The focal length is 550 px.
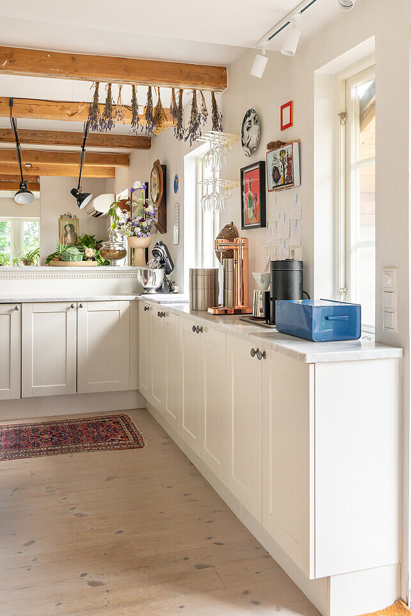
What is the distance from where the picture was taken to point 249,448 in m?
2.26

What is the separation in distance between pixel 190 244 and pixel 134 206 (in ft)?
3.88

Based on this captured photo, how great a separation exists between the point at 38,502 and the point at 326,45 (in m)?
2.57

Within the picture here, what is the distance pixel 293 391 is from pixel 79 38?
246 cm

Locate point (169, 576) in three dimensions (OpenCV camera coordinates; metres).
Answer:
(-0.14, 1.03, 2.12)

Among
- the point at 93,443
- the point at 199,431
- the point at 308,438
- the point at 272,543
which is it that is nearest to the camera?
the point at 308,438

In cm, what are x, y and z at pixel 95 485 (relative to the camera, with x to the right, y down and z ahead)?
(-60, 96, 299)

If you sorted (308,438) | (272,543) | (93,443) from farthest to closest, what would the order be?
(93,443) > (272,543) > (308,438)

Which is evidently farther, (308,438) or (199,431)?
(199,431)

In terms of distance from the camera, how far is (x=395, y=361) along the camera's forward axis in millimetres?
1921

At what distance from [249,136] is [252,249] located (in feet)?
2.20

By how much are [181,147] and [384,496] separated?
11.7 ft

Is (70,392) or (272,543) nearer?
(272,543)

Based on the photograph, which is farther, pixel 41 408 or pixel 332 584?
pixel 41 408

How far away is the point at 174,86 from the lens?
3574 millimetres

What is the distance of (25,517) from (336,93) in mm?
2468

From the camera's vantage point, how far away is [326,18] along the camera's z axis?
7.76 feet

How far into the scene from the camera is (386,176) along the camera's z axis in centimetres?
202

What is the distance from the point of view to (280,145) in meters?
2.85

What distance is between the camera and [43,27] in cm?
303

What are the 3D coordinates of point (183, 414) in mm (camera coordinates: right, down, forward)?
(-127, 620, 3209)

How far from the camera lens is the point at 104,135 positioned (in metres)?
6.15

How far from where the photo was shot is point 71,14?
241cm
